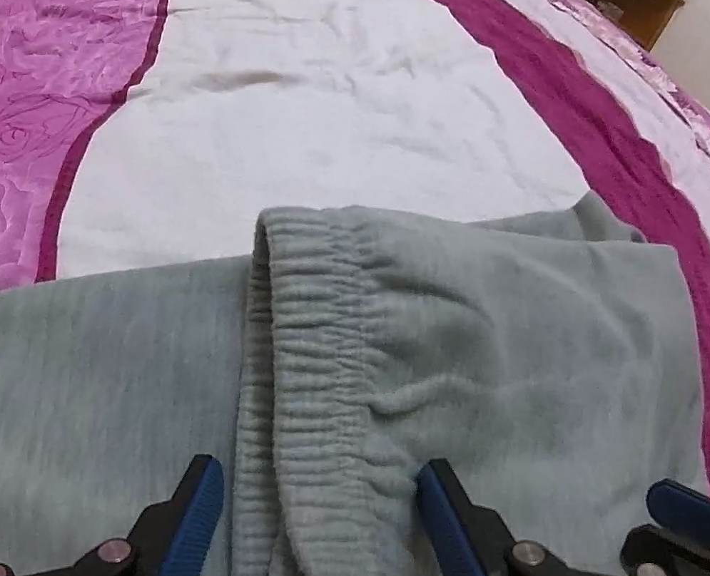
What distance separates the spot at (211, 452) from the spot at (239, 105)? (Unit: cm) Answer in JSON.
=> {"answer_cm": 17.8}
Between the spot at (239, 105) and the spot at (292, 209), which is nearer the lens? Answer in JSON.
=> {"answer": "spot at (292, 209)"}
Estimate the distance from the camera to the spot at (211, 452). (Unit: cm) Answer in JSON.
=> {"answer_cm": 10.3}
